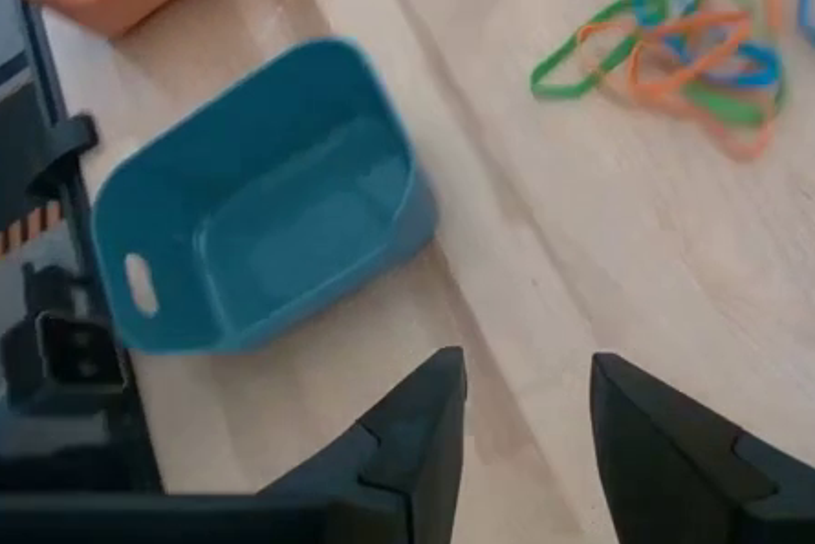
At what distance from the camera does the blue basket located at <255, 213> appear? 12.8 in
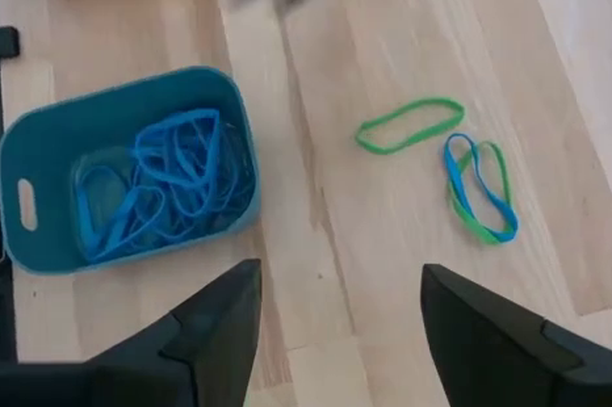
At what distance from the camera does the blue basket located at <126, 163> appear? 12.2 in
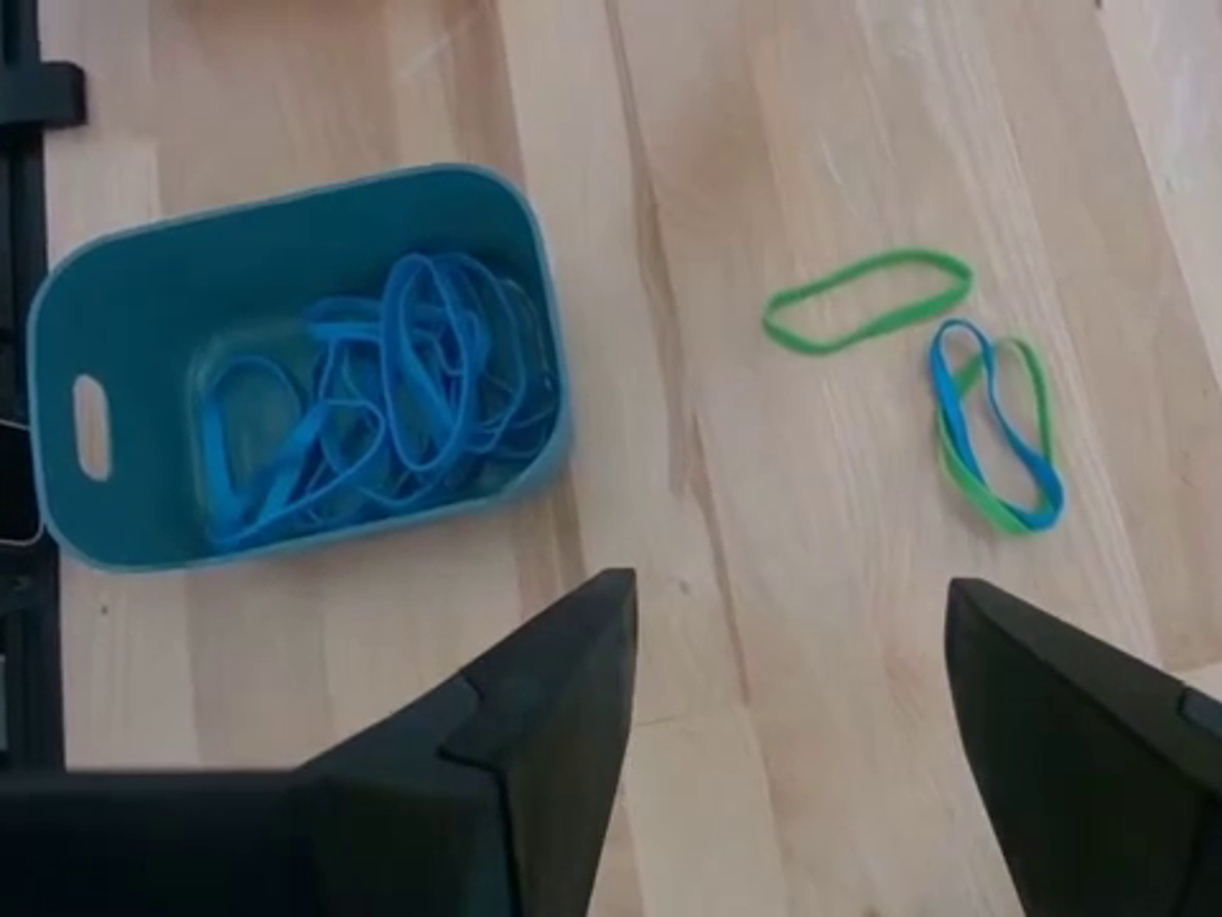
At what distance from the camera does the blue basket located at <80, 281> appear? 9.6 in
